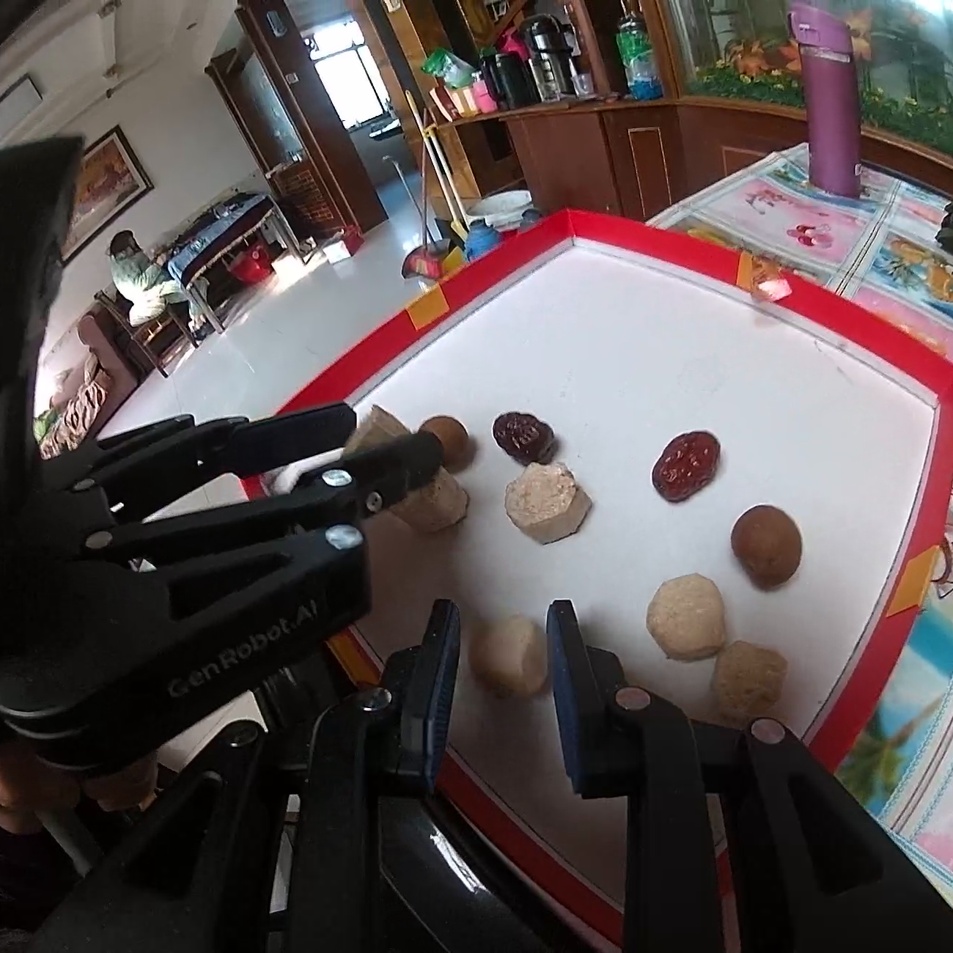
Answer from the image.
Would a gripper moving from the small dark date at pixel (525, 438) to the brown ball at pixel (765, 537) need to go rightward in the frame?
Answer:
yes
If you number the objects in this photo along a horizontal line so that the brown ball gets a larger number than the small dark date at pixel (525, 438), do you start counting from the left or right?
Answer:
left
